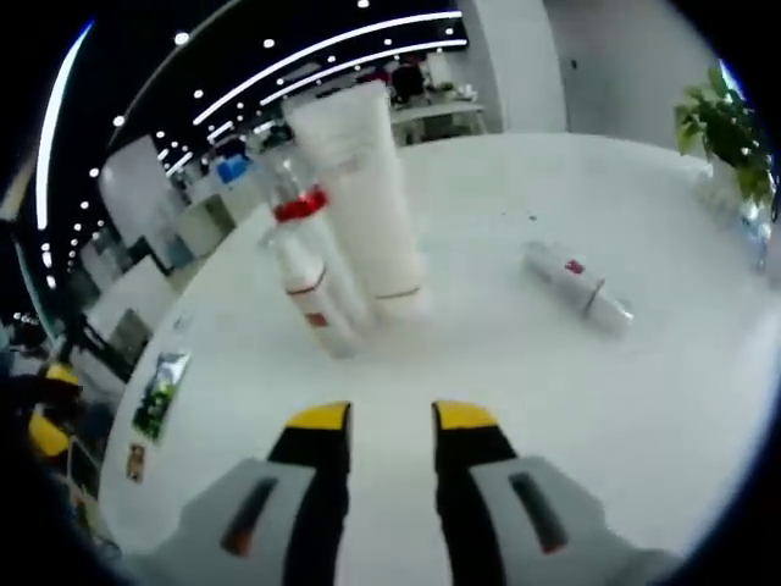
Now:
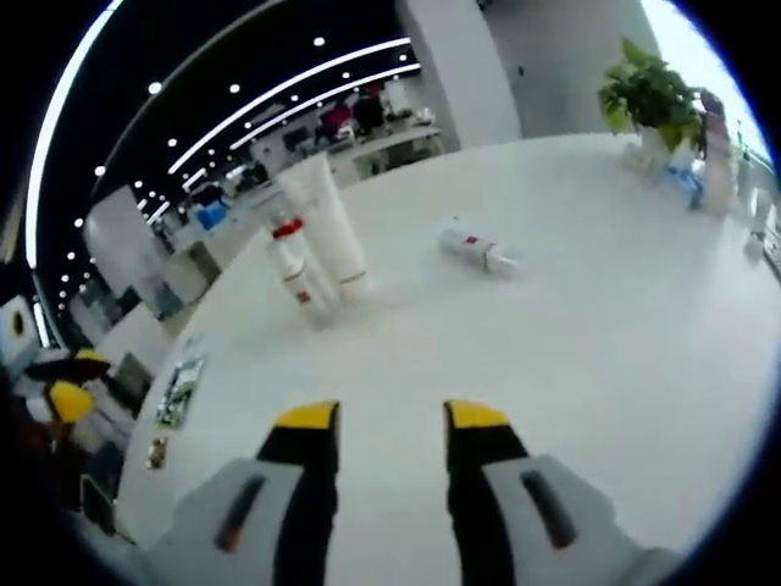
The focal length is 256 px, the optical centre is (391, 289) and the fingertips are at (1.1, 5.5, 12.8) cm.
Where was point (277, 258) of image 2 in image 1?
[282, 256]
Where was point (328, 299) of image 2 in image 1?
[359, 322]
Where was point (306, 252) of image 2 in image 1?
[330, 247]
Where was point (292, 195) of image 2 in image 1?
[312, 151]
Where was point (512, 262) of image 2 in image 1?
[629, 316]
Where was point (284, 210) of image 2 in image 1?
[299, 175]
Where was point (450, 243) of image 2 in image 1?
[541, 262]
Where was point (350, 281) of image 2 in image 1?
[396, 297]
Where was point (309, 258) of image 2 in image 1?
[333, 258]
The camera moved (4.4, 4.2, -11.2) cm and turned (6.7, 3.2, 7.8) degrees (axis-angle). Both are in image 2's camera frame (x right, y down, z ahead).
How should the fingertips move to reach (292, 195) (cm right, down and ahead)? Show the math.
Match in image 1: (312, 151)
Lens distortion: too large to triangulate
Estimated depth: about 24.9 cm
Right of the camera: about -10.8 cm
Down from the camera: about -10.2 cm
Offset = (right, down, depth) - fingertips = (-10.8, -10.2, 24.9) - (1.1, 5.5, 12.8) = (-11.9, -15.7, 12.1) cm
Between the fingers? no
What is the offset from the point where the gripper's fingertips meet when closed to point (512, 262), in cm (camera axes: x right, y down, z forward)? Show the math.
Match in image 1: (629, 316)
Lens distortion: too large to triangulate
Estimated depth: about 25.8 cm
Right of the camera: about 13.2 cm
Down from the camera: about -3.0 cm
Offset = (right, down, depth) - fingertips = (13.2, -3.0, 25.8) - (1.1, 5.5, 12.8) = (12.1, -8.5, 13.0) cm
Between the fingers? no
